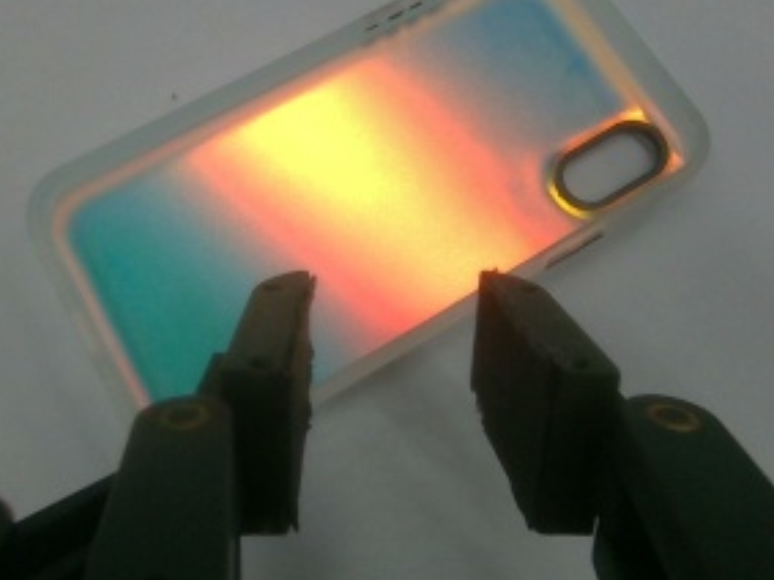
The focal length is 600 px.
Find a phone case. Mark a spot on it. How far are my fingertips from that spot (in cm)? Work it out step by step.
Where the fingertips would meet: at (387, 313), depth ~ 11.2 cm
Phone case: at (403, 162), depth ~ 14.8 cm
Forward = object depth - fingertip depth = 14.8 - 11.2 = 3.6 cm
Right of the fingertips ~ 0.7 cm
Down from the fingertips ~ -3.5 cm
Distance = sqrt(forward**2 + right**2 + down**2) = sqrt(3.6**2 + 0.7**2 + (-3.5)**2) = 5.1 cm
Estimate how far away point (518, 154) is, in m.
0.150
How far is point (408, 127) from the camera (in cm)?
15.0
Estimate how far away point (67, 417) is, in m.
0.133
